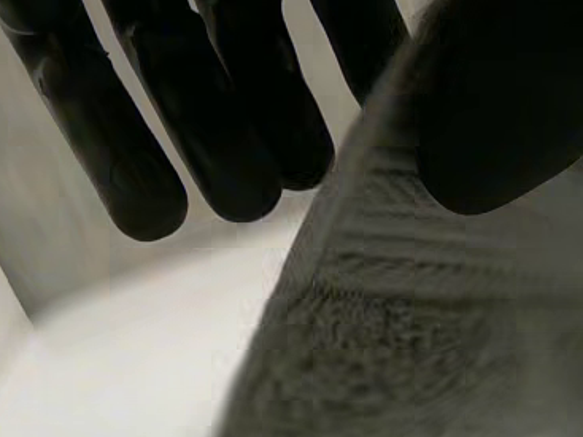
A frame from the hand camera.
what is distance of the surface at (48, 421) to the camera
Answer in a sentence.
The surface at (48, 421) has a depth from the camera of 38.7 centimetres.
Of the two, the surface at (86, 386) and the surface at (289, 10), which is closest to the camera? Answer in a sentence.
Between the surface at (86, 386) and the surface at (289, 10), the one that comes first in depth is the surface at (86, 386).
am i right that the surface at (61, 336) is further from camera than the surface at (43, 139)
No
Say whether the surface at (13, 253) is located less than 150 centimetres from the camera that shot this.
Yes
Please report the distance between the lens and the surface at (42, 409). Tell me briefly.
The depth of the surface at (42, 409) is 40.7 centimetres.
